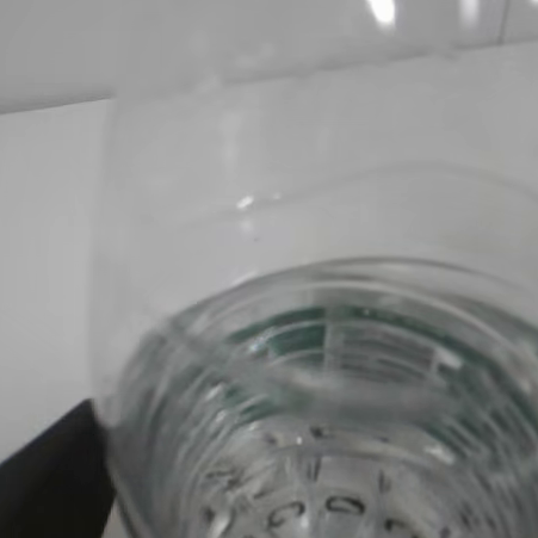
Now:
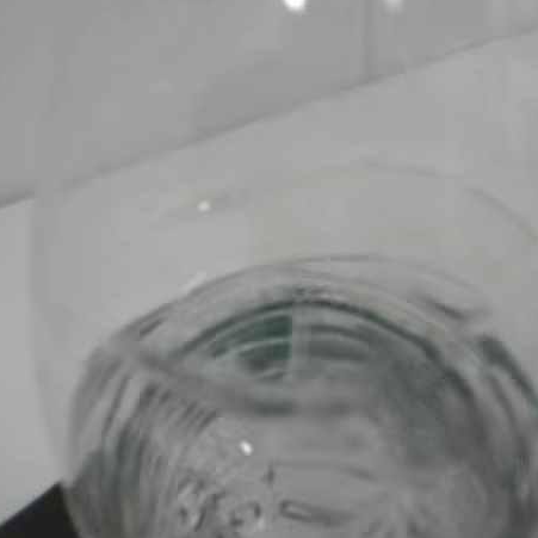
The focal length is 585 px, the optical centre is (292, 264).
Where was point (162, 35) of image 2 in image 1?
out of view
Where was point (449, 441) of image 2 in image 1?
on the gripper
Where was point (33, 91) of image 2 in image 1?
out of view
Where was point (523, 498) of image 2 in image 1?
on the gripper
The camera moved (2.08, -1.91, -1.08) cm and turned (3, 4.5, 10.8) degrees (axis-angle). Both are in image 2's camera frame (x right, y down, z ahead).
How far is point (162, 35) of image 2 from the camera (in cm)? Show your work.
Same point in image 1: out of view, so can't triangulate
Depth by eye: about 37.6 cm
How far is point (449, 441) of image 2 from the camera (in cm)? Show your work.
Same point in image 1: it moves with the camera, so can't triangulate
Depth by eye: about 10.5 cm
